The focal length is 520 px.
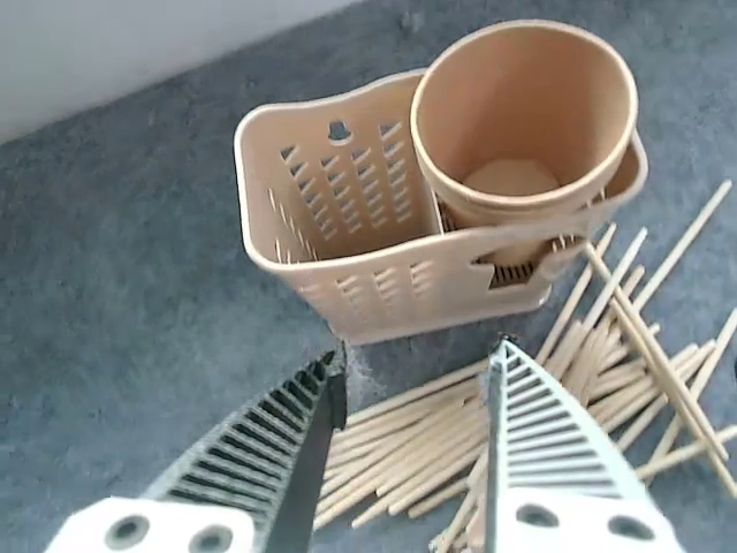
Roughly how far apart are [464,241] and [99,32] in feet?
1.116

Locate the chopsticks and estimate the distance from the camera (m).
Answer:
(426, 444), 0.304 m

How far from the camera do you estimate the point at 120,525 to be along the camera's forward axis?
74 mm

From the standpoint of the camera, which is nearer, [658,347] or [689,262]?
[658,347]

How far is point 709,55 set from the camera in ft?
1.217

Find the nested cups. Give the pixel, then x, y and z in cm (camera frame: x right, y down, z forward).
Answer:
(519,104), at (6.5, -7.3, 22.3)

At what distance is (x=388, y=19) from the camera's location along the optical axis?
0.422 metres

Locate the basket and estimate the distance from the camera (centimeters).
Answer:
(344,288), 22.3 centimeters

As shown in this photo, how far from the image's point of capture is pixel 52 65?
0.388m

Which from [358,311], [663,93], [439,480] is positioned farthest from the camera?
[663,93]

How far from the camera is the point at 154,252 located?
1.246ft

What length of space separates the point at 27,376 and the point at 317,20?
1.144 ft

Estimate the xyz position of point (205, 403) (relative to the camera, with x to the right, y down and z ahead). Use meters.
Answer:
(-0.105, 0.083, 0.338)

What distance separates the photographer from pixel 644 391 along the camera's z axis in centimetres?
29.8

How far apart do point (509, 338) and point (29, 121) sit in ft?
1.353

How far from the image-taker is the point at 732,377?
11.80 inches

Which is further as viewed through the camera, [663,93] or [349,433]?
[663,93]

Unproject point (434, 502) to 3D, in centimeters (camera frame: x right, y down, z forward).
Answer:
(3.8, 12.9, 29.6)

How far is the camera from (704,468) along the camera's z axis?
0.940 feet

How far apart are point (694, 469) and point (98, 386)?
1.210 ft
